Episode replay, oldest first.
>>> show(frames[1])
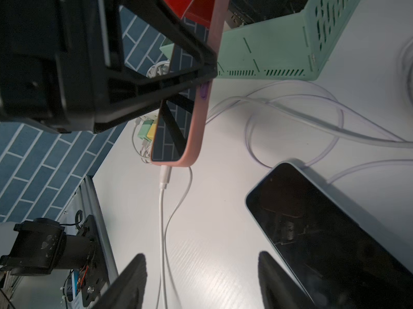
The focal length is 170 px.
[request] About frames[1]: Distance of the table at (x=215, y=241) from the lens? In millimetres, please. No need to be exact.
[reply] It's 227 mm away.
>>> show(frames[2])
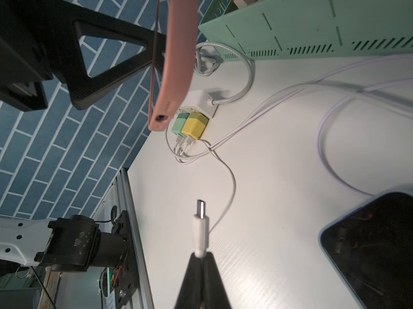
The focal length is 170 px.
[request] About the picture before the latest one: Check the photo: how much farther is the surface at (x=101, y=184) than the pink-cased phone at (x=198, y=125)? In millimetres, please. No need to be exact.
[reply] The surface at (x=101, y=184) is 366 mm farther back.
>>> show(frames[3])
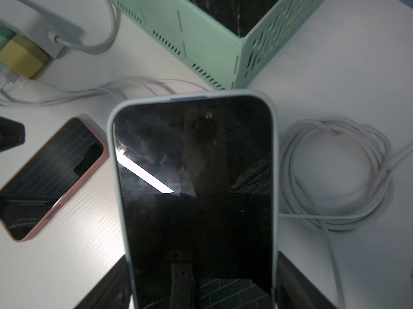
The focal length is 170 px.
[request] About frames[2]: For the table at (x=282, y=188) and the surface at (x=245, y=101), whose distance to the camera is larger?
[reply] The surface at (x=245, y=101) is deeper.
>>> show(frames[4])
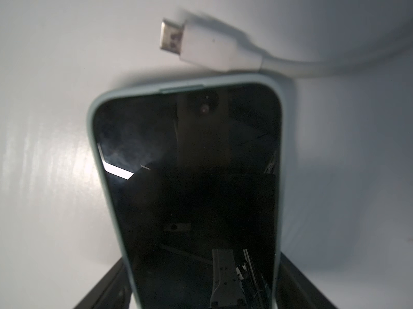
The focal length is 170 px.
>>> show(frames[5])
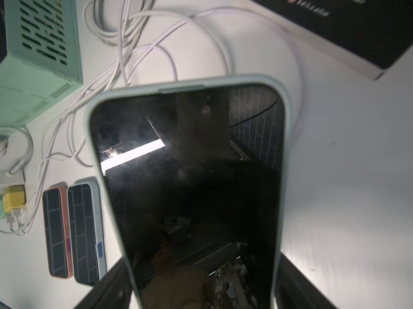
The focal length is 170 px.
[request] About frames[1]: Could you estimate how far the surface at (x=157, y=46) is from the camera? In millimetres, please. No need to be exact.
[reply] Roughly 580 mm.
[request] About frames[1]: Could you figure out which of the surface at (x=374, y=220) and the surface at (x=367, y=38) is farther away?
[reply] That would be the surface at (x=367, y=38).
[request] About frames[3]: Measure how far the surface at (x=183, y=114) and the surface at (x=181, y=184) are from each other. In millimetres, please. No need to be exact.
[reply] The distance is about 29 mm.
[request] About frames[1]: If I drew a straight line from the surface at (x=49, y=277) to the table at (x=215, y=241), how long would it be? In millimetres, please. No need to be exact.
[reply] About 541 mm.
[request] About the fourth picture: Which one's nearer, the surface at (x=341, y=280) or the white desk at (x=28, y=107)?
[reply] The white desk at (x=28, y=107) is closer.
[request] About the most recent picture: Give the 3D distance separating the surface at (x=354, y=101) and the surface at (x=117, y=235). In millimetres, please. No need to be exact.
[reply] Looks like 181 mm.
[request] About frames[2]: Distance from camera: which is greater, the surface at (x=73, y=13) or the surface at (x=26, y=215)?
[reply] The more distant is the surface at (x=26, y=215).
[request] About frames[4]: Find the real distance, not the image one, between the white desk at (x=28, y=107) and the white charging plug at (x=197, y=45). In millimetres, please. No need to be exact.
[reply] I'd say 71 mm.
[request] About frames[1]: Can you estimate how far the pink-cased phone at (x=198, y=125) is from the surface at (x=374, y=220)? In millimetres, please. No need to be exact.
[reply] About 170 mm.
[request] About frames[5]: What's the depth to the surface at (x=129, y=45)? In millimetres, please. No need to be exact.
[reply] About 247 mm from the camera.
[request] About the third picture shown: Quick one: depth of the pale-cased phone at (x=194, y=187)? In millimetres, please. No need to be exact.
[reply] Roughly 79 mm.
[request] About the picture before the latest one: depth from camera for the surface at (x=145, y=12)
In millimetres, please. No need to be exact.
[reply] Close to 61 mm.
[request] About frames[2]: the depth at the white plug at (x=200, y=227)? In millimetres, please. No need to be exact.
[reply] That's 84 mm.
